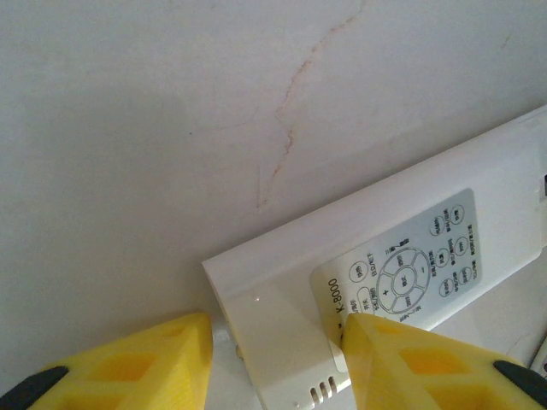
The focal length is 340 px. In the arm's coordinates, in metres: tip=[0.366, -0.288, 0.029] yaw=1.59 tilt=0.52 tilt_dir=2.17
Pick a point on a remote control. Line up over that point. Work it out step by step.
Remote control: pixel (402, 256)
Spot straight below the gripper: (279, 329)
Gap right in the image ≈ 0.034 m
Gap up in the image ≈ 0.019 m
Image right, in the arm's axes = (cos(yaw), sin(yaw)) = (cos(1.59), sin(1.59)) = (-0.019, 1.000)
Image up, in the arm's axes = (-sin(yaw), cos(yaw)) = (-1.000, -0.019)
Move = gap right × image right + gap up × image up = 0.034 × (-0.019, 1.000) + 0.019 × (-1.000, -0.019) = (-0.020, 0.034) m
Target = tip + move = (0.366, -0.288) + (-0.020, 0.034) = (0.346, -0.254) m
Distance to move = √((-0.020)² + 0.034²) = 0.039 m
Lined up already (within 0.02 m)? 0.039 ≥ 0.02, so no
